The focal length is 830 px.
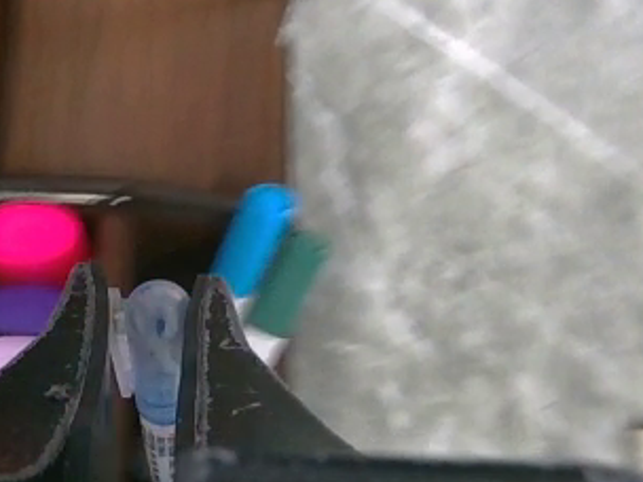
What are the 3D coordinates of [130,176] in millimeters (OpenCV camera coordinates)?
(-53, -18, 226)

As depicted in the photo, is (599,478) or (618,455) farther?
(618,455)

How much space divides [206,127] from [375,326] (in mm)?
122

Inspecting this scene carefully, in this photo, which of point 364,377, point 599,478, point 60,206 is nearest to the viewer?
point 599,478

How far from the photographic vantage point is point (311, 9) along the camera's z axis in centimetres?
34.1

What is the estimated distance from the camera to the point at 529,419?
327 mm

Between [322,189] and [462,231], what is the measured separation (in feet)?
0.187

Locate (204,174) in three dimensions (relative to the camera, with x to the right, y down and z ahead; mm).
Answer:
(-33, -19, 231)

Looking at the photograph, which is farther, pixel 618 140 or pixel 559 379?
pixel 618 140

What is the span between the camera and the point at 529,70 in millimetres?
353

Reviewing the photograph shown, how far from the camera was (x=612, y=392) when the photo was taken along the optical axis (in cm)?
33.5

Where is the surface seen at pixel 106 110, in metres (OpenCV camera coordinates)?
(-0.061, -0.037, 0.228)

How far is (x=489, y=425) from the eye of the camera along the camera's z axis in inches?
12.76

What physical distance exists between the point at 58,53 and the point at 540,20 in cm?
21.5

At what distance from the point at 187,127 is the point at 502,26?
6.94 inches

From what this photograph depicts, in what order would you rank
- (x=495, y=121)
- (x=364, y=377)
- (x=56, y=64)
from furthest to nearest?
(x=495, y=121) > (x=364, y=377) > (x=56, y=64)

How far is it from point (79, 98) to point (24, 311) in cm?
6.9

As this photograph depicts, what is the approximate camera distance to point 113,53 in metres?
0.231

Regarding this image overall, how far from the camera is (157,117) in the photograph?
0.231 meters

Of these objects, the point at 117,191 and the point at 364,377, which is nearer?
the point at 117,191

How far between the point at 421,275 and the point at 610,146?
3.81 inches

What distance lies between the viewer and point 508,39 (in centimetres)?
35.4

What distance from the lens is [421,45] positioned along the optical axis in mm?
347
